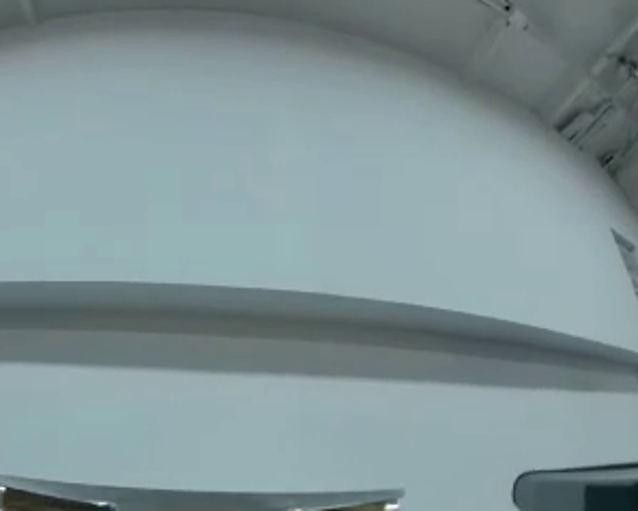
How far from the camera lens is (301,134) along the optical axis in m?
1.05

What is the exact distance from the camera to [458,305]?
895mm

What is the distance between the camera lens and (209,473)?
561 mm

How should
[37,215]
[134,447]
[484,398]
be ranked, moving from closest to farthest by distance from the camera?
[134,447] < [37,215] < [484,398]

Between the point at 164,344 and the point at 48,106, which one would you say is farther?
the point at 48,106

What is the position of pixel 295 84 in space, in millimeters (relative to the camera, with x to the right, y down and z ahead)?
(-52, -620, 1221)

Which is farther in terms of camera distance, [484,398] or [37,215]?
[484,398]

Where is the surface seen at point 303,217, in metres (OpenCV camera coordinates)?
(-0.035, -0.092, 0.846)

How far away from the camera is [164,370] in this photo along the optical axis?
0.65 meters

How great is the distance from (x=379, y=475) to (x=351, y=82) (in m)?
1.37

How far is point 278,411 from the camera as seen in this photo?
69.9 centimetres

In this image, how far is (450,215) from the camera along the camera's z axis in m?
1.09

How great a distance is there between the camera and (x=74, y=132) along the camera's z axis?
0.78 metres

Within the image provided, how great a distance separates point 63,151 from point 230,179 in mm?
470

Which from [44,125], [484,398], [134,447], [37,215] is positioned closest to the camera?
[134,447]

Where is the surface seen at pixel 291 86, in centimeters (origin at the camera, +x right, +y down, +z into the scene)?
(-6.7, -60.4, 120.2)

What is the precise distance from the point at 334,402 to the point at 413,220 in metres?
0.56

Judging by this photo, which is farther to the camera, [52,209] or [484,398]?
[484,398]

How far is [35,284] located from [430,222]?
1048 millimetres

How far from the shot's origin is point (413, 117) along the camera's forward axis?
1382mm

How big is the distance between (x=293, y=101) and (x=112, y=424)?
3.701 feet

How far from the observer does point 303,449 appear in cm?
67.3

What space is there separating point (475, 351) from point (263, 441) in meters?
0.74
